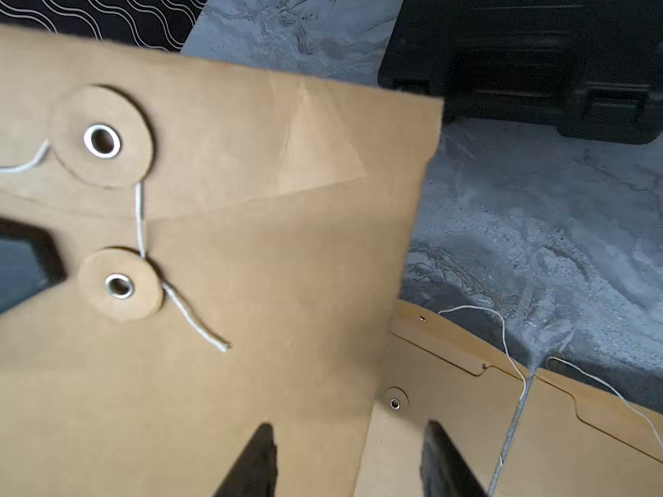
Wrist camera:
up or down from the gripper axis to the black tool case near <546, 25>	up
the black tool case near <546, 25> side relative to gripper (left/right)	right
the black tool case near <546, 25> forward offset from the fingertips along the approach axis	273 mm
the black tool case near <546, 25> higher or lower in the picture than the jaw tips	higher
